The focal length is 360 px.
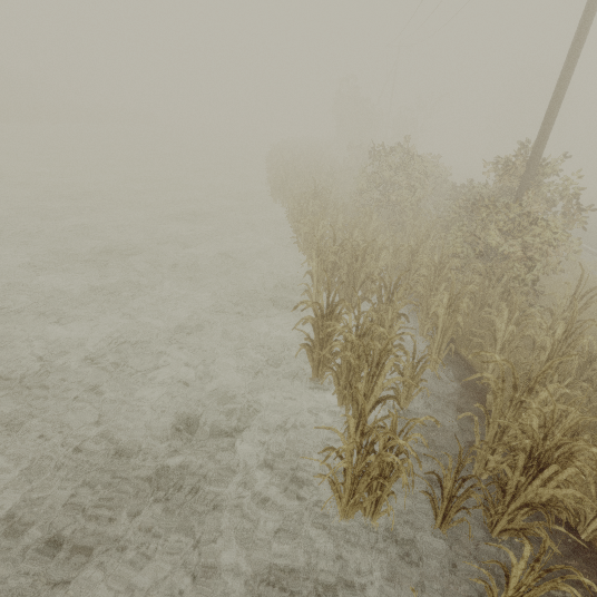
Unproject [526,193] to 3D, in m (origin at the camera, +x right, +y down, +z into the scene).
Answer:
(5.17, -2.37, 8.35)

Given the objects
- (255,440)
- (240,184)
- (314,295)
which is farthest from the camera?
(240,184)

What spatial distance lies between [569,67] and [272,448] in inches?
411

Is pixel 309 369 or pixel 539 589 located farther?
pixel 309 369

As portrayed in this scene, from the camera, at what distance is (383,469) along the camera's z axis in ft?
12.2

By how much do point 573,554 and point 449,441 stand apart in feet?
5.67

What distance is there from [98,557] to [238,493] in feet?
4.98

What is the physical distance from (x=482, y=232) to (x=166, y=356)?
301 inches

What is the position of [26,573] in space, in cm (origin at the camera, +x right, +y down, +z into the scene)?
(-257, 259, 318)

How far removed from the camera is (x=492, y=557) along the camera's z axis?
3.84 metres

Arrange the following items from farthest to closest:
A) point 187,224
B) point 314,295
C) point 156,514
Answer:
point 187,224, point 314,295, point 156,514

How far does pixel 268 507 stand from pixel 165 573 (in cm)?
123

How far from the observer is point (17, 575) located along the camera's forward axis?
315 cm

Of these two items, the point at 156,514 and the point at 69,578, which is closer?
the point at 69,578

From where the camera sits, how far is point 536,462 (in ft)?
11.2

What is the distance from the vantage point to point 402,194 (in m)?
13.1

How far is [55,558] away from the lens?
332cm

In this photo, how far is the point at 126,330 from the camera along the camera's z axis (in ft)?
22.6

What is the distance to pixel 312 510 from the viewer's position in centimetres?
411

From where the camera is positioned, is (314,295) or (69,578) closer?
(69,578)
